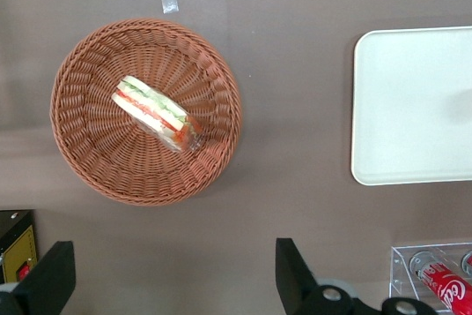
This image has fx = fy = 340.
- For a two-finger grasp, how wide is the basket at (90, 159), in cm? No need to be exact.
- ~29 cm
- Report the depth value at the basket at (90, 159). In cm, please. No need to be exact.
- ~56 cm
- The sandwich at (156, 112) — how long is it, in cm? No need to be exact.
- ~17 cm
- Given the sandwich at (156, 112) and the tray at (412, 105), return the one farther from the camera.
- the tray
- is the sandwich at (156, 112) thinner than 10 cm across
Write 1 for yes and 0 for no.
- 1
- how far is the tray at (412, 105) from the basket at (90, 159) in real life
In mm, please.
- ~552 mm
